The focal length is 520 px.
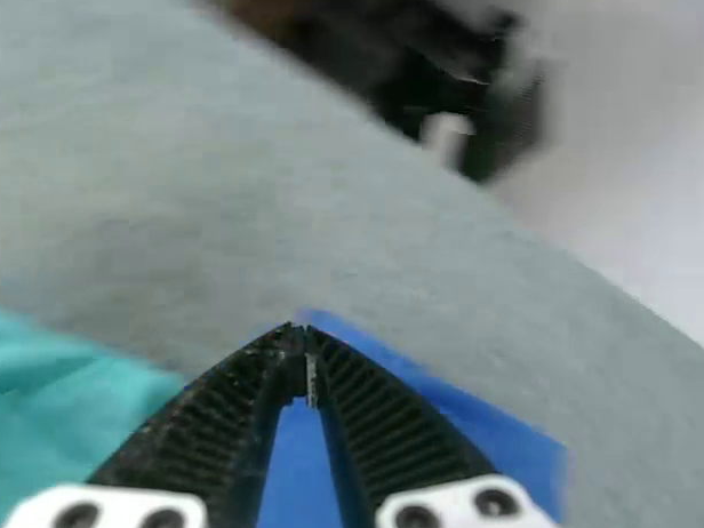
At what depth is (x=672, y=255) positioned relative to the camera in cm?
64.1

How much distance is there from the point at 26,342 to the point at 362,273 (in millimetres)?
214

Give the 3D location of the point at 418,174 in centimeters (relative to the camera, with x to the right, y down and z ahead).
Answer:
(5.6, -7.5, 43.6)

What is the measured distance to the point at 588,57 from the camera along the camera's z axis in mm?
966

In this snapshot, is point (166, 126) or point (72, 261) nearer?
point (72, 261)

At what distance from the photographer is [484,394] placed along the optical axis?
39.5 cm

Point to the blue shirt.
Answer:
(486, 440)

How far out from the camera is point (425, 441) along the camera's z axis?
0.091 meters

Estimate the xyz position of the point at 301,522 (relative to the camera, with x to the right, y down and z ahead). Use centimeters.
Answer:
(-2.9, 14.8, 29.9)

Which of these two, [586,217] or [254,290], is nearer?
[254,290]

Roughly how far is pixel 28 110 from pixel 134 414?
206 mm

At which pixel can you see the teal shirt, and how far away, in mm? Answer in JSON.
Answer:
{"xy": [64, 394], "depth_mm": 271}

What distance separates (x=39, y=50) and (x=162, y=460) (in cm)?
35.9

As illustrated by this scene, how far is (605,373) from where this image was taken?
0.452 m

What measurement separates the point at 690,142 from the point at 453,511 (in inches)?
30.63

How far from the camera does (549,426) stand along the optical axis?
41.0cm

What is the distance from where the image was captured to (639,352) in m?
0.475

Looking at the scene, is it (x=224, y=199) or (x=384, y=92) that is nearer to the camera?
(x=224, y=199)

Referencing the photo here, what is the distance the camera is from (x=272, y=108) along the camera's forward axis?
39.9 cm
